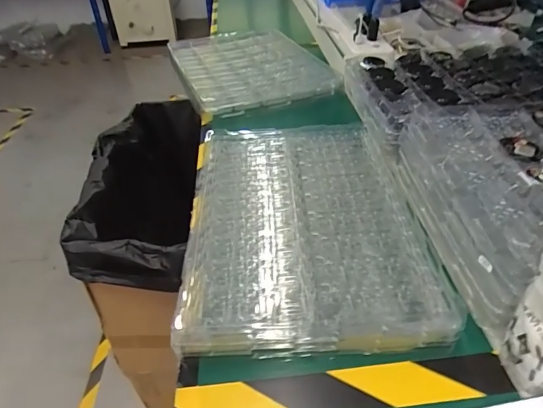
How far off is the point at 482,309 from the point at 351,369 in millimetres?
142

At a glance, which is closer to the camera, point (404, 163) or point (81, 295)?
point (404, 163)

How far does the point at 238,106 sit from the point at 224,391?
1.815ft

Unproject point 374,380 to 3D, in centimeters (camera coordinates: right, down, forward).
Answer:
(9.3, 16.0, 36.5)

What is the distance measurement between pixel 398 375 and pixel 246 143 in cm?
39.9

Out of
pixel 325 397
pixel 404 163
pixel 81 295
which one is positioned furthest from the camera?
pixel 81 295

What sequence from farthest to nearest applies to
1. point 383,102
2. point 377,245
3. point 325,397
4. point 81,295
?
point 81,295 → point 383,102 → point 377,245 → point 325,397

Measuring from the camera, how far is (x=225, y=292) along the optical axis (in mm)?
398

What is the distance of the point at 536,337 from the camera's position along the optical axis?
318 millimetres

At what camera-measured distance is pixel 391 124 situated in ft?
2.051

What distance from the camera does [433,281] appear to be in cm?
40.5

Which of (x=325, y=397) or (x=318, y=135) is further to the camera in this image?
(x=318, y=135)

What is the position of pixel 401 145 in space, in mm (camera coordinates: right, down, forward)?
(192, -86, 596)

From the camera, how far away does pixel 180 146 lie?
1.060 m

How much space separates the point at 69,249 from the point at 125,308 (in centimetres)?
18.2

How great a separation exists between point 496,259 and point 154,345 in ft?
2.391

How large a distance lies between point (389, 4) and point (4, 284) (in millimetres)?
1685

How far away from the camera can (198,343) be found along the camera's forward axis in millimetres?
365

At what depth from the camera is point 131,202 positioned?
103.0cm

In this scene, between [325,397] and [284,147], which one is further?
[284,147]

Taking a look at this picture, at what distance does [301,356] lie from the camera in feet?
1.243

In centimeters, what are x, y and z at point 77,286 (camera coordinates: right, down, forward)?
(-67.7, 28.8, 141.2)

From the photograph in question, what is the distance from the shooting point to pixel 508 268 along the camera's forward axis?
36.3 cm
